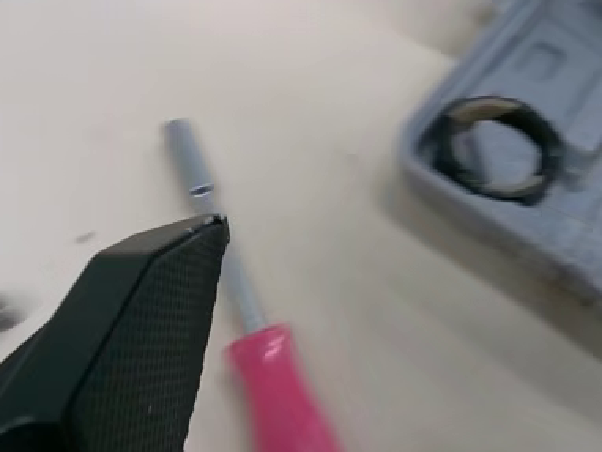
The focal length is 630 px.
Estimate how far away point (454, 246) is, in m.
0.205
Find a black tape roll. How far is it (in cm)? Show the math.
Location: (465, 112)
Edges: (433, 131), (559, 163)
Span in the image = √((559 − 433)² + (163 − 131)²) = 130 px
Physical span ≈ 4.4 cm
Distance from the camera = focal length × physical span ÷ span in the image = 630 × 4.4 ÷ 130 = 21.3 cm
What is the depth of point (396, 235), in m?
0.209
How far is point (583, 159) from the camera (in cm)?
21.5
